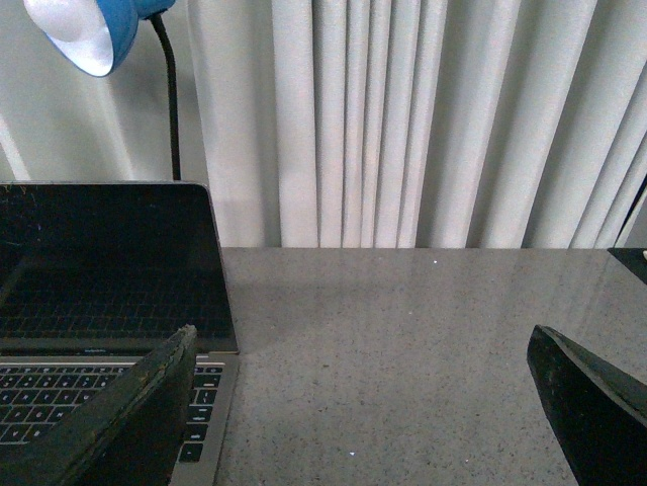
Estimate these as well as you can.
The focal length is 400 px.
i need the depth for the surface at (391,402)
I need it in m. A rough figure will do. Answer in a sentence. The picture puts the surface at (391,402) at a depth of 0.39 meters.
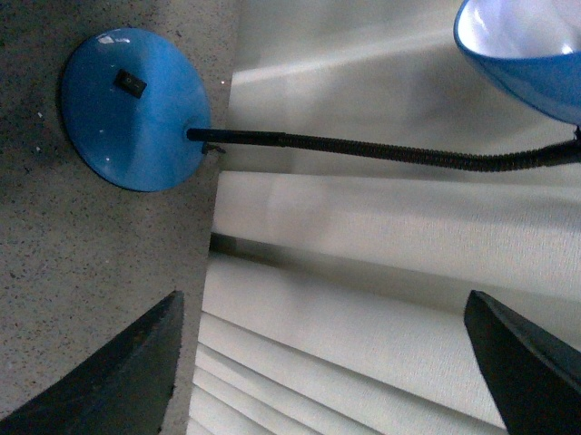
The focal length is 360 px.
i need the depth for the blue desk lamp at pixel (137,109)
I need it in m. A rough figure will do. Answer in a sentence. The picture puts the blue desk lamp at pixel (137,109) at a depth of 0.30 meters.
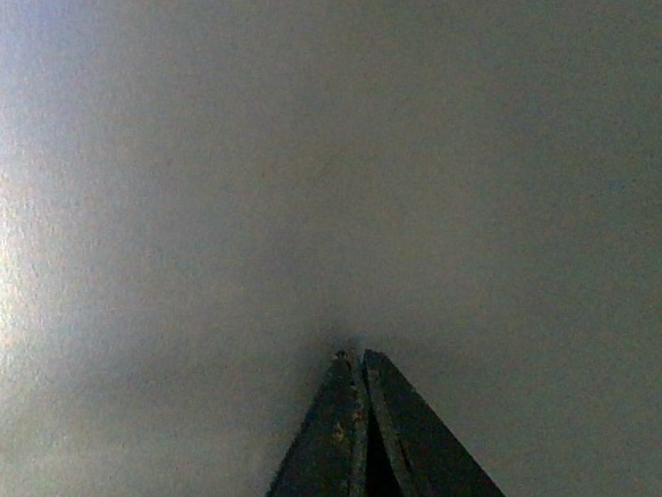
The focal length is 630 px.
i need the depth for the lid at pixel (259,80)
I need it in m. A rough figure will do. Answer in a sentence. The picture puts the lid at pixel (259,80) at a depth of 0.10 meters.
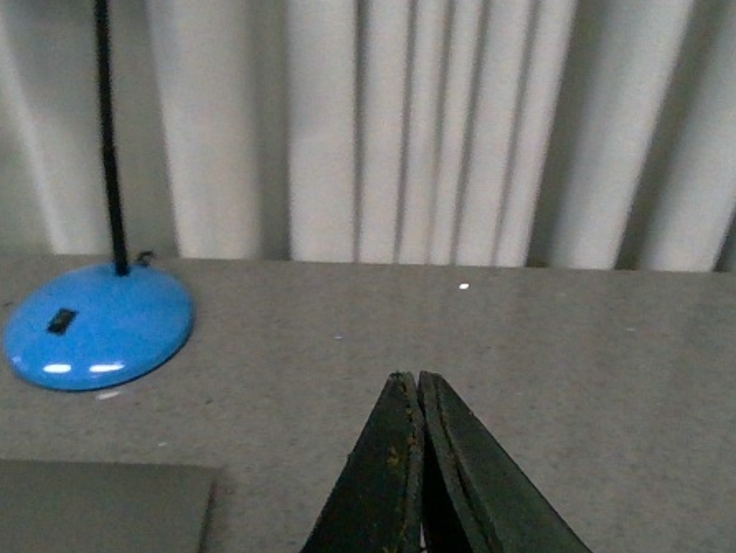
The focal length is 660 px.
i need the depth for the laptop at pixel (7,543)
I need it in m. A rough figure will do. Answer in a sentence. The picture puts the laptop at pixel (7,543) at a depth of 0.35 meters.
